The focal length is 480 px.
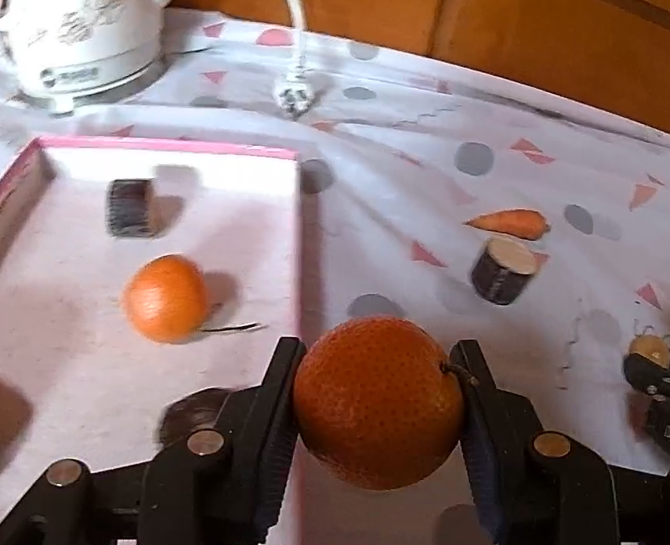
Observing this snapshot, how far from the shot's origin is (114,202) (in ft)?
0.797

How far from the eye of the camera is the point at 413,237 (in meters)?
0.302

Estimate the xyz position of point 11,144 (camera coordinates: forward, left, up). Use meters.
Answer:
(0.306, 0.256, 0.091)

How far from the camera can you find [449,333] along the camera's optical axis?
25.3 cm

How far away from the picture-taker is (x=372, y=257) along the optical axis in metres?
0.284

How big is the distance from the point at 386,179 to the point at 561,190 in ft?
0.519

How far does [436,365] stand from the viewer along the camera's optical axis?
99 millimetres

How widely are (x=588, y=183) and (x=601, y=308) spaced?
13.2 cm

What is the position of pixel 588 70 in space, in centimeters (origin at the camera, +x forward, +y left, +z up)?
(44.7, -28.0, 22.1)

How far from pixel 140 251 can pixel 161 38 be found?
0.269m

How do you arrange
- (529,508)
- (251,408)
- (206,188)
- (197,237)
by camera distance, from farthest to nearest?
(206,188) → (197,237) → (251,408) → (529,508)

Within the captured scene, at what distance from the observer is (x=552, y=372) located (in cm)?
24.6

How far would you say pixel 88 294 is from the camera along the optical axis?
0.233 m

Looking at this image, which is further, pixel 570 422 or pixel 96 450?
pixel 570 422

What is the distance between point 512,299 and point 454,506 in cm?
13.6

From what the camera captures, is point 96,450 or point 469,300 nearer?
point 96,450

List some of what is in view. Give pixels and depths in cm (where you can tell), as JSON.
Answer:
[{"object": "pink tray", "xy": [300, 274]}, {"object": "smaller smooth orange", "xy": [165, 299], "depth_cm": 19.8}, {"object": "big round orange", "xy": [378, 401], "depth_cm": 9.2}]

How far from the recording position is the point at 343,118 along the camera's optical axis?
391mm
